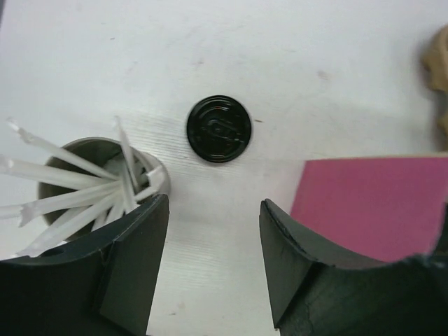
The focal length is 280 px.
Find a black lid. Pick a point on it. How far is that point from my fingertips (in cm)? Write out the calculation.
Where the fingertips would meet: at (213, 202), depth: about 14.9 cm
Black lid: at (218, 124), depth: about 38.0 cm
Ahead = object depth - fingertip depth = 38.0 - 14.9 = 23.1 cm
Right of the fingertips: about 0.0 cm
Down from the fingertips: about -8.2 cm
Straight-line distance = sqrt(ahead^2 + right^2 + down^2) = sqrt(23.1^2 + 0.0^2 + (-8.2)^2) = 24.5 cm
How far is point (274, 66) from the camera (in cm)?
42.8
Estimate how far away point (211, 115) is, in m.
0.373
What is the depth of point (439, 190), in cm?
17.0
